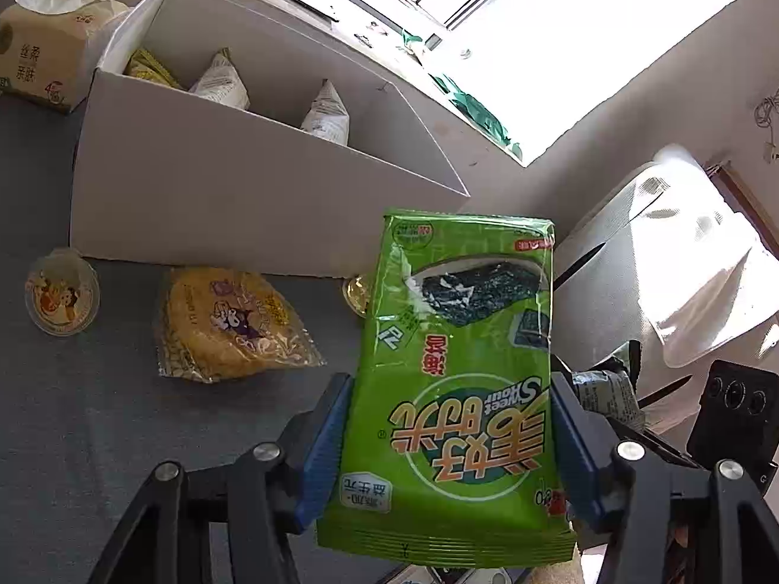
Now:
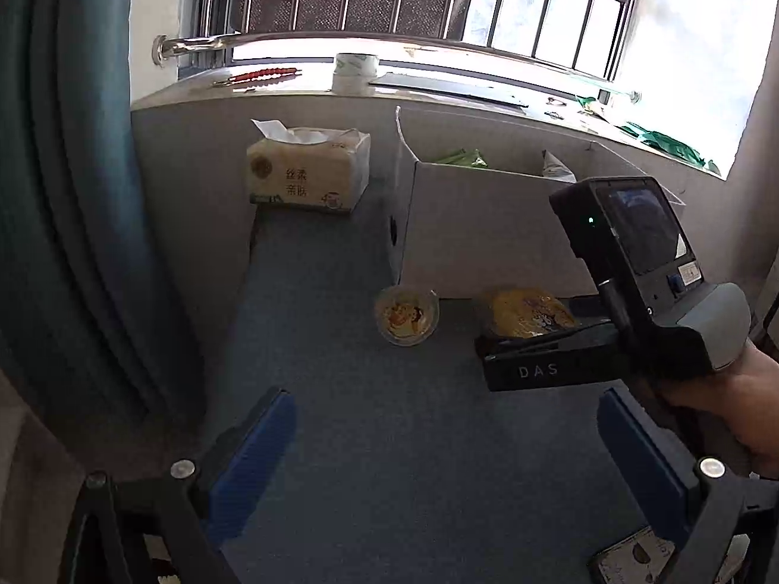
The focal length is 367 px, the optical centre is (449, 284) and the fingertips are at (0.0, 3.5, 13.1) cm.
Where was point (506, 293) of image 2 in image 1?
[192, 272]
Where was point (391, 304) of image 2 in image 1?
[41, 282]
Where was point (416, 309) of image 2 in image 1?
[71, 291]
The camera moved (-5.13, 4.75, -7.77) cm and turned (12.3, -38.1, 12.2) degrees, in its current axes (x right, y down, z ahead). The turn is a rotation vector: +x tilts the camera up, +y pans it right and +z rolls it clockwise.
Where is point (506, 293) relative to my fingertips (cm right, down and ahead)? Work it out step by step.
Same point in image 1: (192, 272)
Lens distortion: significant, but it mostly cancels in the depth
Without the rotation = (192, 272) rotated by (-12.3, 38.1, -12.2) degrees = (476, 371)
Shift in y = 371 - 293 = 78 px
Pixels from centre = 371 - 284 = 87 px
Depth = (focal length × move down - pixels from centre × move ahead) / shift = (367 × 4.75 - 87 × (-7.77)) / 78 = (1743.25 - (-675.99)) / 78 = 2419.24 / 78 = 31.0 cm
Right of the camera = (x - centre x) × depth / focal length = (506 - 449) × 31.0 / 367 = 4.8 cm
Down from the camera = (y - centre y) × depth / focal length = (293 - 284) × 31.0 / 367 = 0.8 cm
From the fingertips = (right, down, depth) - fingertips = (4.8, 0.8, 31.0) - (0.0, 3.5, 13.1) = (4.8, -2.7, 17.9) cm
Between the fingers? no
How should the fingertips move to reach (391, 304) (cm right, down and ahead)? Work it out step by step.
Same point in image 1: (41, 282)
Lens distortion: too large to triangulate
Depth ≈ 25.6 cm
Right of the camera = (x - centre x) × depth / focal length = (391 - 449) × 25.6 / 367 = -4.0 cm
Down from the camera = (y - centre y) × depth / focal length = (304 - 284) × 25.6 / 367 = 1.4 cm
From the fingertips = (right, down, depth) - fingertips = (-4.0, 1.4, 25.6) - (0.0, 3.5, 13.1) = (-4.0, -2.1, 12.5) cm
Between the fingers? no
